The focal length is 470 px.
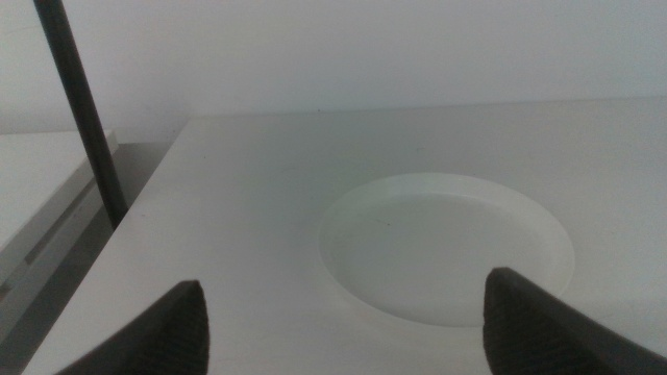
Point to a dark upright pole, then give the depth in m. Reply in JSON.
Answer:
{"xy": [80, 109], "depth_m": 0.389}

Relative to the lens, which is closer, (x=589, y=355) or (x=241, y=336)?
(x=589, y=355)

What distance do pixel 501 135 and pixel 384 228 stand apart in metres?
0.24

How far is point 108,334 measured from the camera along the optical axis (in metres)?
0.31

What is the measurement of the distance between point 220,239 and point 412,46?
13.66 inches

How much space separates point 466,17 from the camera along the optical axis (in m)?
0.57

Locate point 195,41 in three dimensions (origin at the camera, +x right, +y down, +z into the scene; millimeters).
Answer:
(-172, -183, 593)

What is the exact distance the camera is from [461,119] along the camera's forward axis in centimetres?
60.7

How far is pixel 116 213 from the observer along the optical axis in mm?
435

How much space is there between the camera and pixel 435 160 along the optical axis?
51.0 cm

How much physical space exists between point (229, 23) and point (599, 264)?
1.551ft

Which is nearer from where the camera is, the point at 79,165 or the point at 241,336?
the point at 241,336

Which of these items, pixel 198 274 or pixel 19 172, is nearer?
pixel 198 274

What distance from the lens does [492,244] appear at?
378 millimetres

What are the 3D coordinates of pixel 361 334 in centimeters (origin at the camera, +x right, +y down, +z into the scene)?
(1.8, 9.5, 30.3)

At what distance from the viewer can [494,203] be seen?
0.42m

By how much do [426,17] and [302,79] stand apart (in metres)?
0.17

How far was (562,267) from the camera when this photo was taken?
0.34 meters

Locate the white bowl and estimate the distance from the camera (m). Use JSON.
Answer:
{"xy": [446, 247], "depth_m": 0.377}
